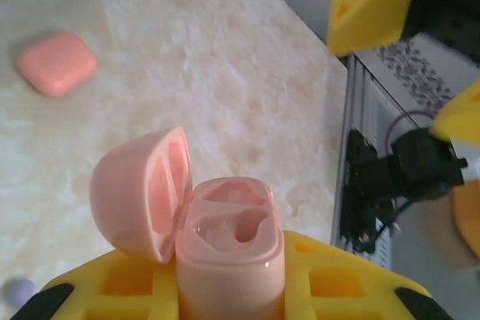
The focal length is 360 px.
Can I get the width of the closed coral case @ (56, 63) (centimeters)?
5.6 centimeters
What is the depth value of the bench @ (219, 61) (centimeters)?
45.2 centimeters
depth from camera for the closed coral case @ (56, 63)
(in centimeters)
28.4 centimeters
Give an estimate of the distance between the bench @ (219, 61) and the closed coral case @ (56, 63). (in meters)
0.211 meters
